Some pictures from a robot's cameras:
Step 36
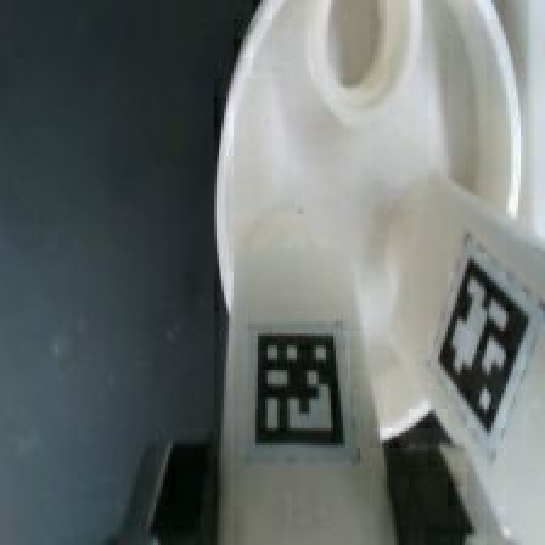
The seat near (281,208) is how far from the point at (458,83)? 7.1 centimeters
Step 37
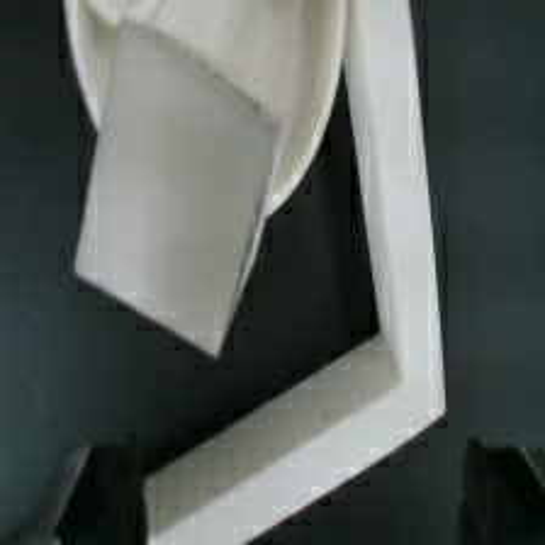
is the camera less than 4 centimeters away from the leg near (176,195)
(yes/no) no
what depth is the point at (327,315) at 21.1 centimeters
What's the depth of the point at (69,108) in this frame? 16.8 centimeters
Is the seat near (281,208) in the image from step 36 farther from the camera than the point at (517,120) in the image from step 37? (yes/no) no
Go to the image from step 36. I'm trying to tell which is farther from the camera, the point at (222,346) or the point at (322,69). the point at (222,346)
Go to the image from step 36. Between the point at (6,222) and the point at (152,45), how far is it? 6.8 centimeters
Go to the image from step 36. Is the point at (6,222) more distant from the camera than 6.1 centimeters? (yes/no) yes
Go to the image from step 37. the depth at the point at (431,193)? 20.5 centimeters
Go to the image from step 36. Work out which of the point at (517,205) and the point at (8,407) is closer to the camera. the point at (517,205)
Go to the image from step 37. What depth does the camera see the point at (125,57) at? 8.3 centimeters
